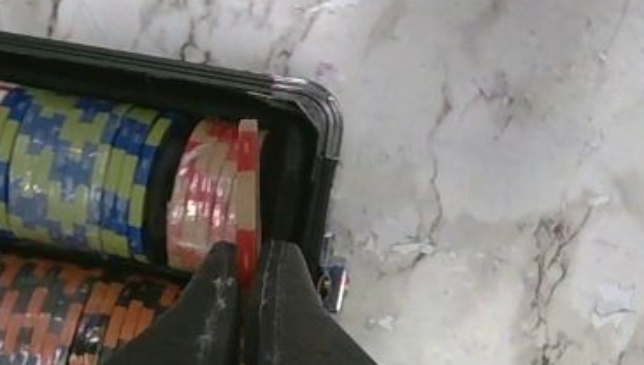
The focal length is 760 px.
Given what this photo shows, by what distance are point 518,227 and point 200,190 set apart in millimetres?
100

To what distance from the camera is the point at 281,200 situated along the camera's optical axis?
186 millimetres

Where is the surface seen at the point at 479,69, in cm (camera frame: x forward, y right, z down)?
(22.4, 4.6, -3.3)

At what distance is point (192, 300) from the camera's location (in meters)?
0.109

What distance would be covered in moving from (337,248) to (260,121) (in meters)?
0.054

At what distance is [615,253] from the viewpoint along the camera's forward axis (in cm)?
22.8

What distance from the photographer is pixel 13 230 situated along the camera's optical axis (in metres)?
0.187

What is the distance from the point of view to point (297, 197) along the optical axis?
188 millimetres

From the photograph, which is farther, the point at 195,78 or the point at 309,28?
the point at 309,28

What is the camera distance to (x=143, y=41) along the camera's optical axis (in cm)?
22.3

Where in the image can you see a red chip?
(246, 183)

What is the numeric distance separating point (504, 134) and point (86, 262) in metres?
0.124

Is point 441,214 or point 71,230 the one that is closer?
point 71,230

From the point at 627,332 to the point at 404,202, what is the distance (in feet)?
0.253

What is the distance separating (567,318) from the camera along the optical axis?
0.230 metres

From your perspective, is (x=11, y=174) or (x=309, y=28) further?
(x=309, y=28)

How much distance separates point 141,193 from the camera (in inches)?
7.03

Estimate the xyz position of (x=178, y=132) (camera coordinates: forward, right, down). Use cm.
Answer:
(18.6, -3.6, -1.2)
